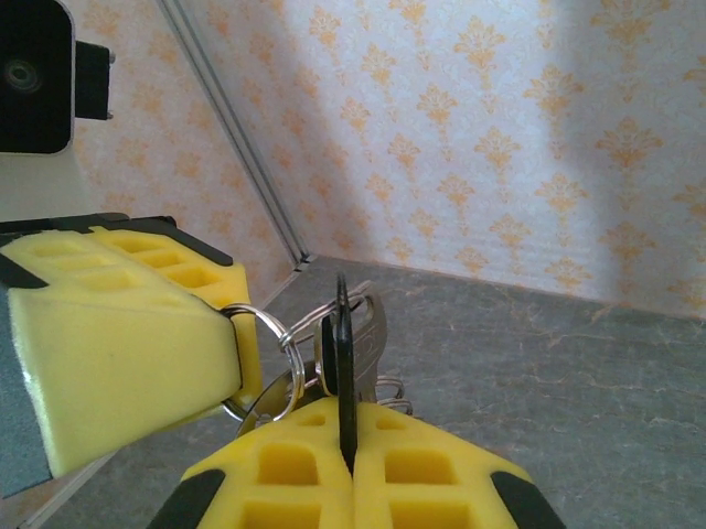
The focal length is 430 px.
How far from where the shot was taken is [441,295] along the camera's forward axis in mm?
688

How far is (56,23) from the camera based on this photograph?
0.12 m

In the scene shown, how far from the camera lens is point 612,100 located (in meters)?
0.43

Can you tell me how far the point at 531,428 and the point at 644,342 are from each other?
0.18m

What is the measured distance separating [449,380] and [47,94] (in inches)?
20.33

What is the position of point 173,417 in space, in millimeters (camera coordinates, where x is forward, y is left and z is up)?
(80, 34, -29)

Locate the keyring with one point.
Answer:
[280,331]

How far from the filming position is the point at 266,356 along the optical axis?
2.271 ft

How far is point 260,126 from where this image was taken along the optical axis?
802 mm

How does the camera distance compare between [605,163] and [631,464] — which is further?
[605,163]

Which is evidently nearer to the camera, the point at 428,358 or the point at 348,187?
the point at 428,358

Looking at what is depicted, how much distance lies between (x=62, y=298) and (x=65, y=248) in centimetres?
3.2

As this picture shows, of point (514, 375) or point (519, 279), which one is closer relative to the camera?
point (514, 375)

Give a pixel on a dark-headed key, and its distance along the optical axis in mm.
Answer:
(343, 353), 68 mm

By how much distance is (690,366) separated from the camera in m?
0.46

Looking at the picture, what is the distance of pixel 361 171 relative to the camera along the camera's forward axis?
0.71 metres

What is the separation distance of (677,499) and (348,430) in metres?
0.45

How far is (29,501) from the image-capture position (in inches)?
25.90

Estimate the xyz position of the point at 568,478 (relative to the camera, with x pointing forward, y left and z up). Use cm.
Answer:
(41.2, -20.4, -21.1)
